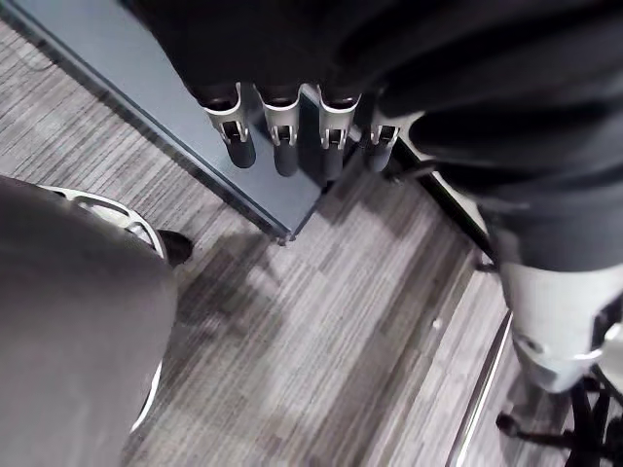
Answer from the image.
Q: Compared with the spot at pixel (269, 198), is the spot at pixel (568, 341) farther from the camera?
A: no
Q: Can you tell me whether the spot at pixel (432, 94) or the spot at pixel (15, 85) is closer to the camera?
A: the spot at pixel (432, 94)
Q: How far is the spot at pixel (274, 448) from me, looking through this camera?
A: 616 mm
Q: Depth reading at the spot at pixel (404, 263)?
A: 783 mm
Q: how far between the spot at pixel (568, 341) and the spot at pixel (274, 448)
A: 670 mm
